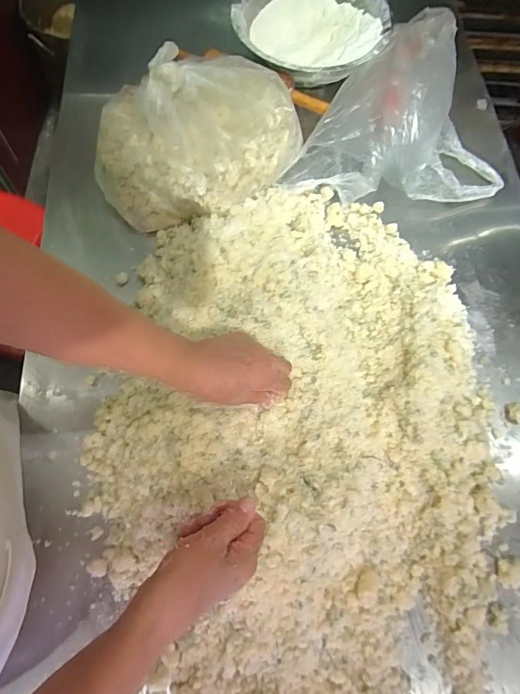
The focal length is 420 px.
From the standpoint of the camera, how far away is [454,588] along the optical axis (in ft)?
1.61

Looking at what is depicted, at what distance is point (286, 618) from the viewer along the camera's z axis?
0.45 metres

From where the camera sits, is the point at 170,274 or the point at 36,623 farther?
the point at 170,274

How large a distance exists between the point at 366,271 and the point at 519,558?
0.41 m

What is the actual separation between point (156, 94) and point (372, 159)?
12.95 inches

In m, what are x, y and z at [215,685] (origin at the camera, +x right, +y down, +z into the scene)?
(-0.048, 0.353, 0.449)

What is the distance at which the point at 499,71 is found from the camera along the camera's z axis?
1.56 m

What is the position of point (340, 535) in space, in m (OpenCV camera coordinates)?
(0.086, 0.205, 0.474)

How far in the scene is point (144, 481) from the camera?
0.49 meters

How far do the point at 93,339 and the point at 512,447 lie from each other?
0.55 m

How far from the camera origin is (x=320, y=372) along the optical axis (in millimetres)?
544

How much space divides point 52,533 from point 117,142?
553 millimetres

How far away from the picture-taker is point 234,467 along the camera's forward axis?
48.3 cm

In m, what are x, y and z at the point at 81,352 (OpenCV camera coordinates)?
(-0.151, 0.004, 0.347)

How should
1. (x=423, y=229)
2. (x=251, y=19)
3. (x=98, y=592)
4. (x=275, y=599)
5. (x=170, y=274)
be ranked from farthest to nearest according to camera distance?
(x=251, y=19)
(x=423, y=229)
(x=170, y=274)
(x=98, y=592)
(x=275, y=599)

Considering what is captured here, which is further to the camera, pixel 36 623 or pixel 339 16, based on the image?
pixel 339 16

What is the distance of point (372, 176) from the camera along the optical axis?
2.368 ft

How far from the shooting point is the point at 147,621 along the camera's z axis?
310 millimetres

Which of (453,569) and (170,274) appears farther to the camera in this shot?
(170,274)

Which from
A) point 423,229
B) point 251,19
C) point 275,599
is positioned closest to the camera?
point 275,599

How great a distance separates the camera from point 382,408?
542mm

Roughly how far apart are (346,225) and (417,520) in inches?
17.10

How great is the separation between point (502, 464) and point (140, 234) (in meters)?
0.61
